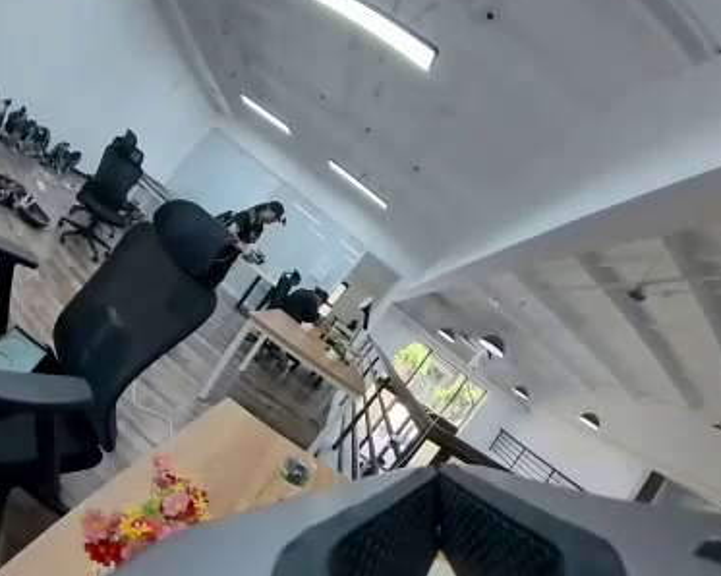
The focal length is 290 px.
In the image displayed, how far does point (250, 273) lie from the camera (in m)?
5.395

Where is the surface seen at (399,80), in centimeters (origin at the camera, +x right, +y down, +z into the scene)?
(36.6, -260.0, 327.8)

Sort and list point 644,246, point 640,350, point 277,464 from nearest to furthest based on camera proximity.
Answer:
point 277,464, point 644,246, point 640,350

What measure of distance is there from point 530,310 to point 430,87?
4376 mm

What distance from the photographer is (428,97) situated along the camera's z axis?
3.204 m

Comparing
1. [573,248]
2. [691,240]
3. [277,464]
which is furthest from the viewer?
[691,240]

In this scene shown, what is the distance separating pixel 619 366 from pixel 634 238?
17.185ft

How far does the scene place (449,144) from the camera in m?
3.623

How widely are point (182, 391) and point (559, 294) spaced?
5.201 meters

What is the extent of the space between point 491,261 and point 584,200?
952 millimetres

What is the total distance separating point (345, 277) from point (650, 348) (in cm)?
547.4

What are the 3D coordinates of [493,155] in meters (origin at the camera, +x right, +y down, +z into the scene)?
(1.550, -1.666, 3.186)

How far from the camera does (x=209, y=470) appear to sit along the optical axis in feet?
1.743

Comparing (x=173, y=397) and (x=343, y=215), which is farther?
(x=343, y=215)

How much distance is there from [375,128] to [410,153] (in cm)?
71.1

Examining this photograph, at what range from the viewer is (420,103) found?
338.8cm

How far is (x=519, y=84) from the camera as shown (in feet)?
7.198

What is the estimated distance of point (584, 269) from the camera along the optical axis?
10.614ft

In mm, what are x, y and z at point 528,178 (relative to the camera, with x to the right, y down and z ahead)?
(1938, -1367, 3028)

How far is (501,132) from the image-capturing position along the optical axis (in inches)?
110.81

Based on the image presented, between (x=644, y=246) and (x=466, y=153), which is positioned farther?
(x=466, y=153)

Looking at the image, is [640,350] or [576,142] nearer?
[576,142]

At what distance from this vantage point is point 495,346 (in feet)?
14.835
